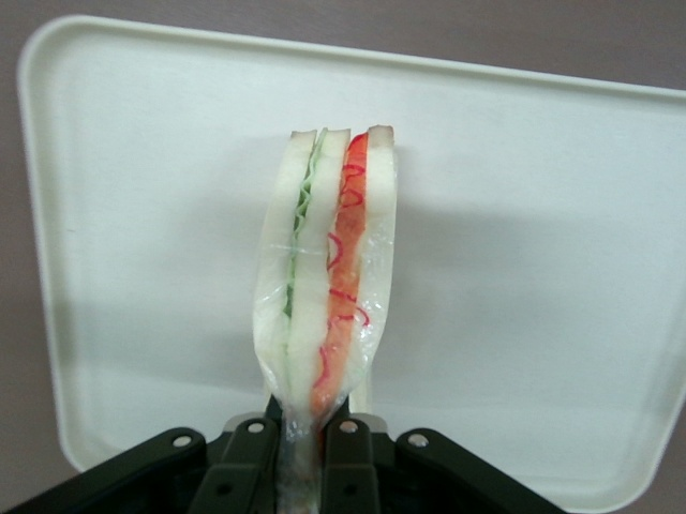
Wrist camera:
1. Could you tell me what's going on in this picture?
A black gripper is at the bottom of the view, with its jaws around the gathered end of a clear plastic wrapper. Inside the wrapper is a sandwich with white bread and layers of green and orange-red filling. Behind it is a pale tray with rounded corners on a brownish surface.
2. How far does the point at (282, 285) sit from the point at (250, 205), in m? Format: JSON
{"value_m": 0.096}
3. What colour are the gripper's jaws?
Black
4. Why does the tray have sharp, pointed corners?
The tray's corners are actually rounded, not sharp.
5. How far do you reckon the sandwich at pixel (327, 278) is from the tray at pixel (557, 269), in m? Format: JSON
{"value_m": 0.161}
